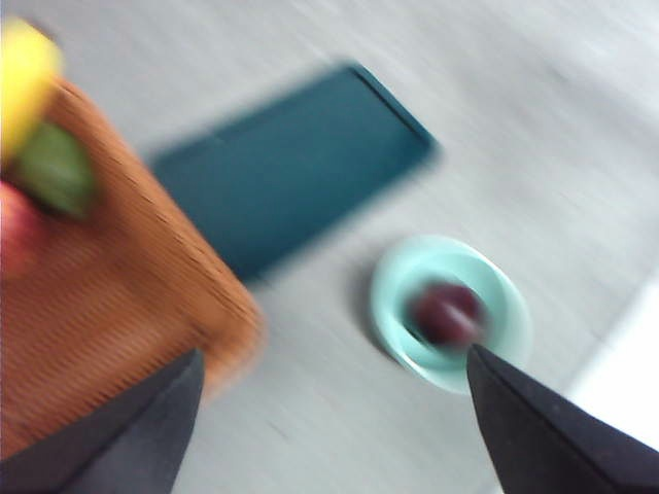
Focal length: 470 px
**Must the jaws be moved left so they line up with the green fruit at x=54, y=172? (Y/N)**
Y

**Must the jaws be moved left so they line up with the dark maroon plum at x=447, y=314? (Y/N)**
N

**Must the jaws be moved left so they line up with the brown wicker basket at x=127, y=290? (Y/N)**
Y

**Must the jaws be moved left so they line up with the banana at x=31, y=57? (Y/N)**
Y

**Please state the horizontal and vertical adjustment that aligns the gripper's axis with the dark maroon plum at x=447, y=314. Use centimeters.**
Aligning the claw with the dark maroon plum at x=447, y=314 in the end effector's frame takes 9 cm to the right and 11 cm down.

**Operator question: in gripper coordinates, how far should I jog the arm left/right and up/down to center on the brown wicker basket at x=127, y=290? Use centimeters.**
It's 17 cm to the left and 9 cm down.

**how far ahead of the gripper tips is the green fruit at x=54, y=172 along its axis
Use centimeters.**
I'd say 24 cm.

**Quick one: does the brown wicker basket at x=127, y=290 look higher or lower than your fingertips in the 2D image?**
The brown wicker basket at x=127, y=290 is higher in the 2D image.

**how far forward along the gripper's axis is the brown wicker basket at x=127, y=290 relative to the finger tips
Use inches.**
It's 9 in.

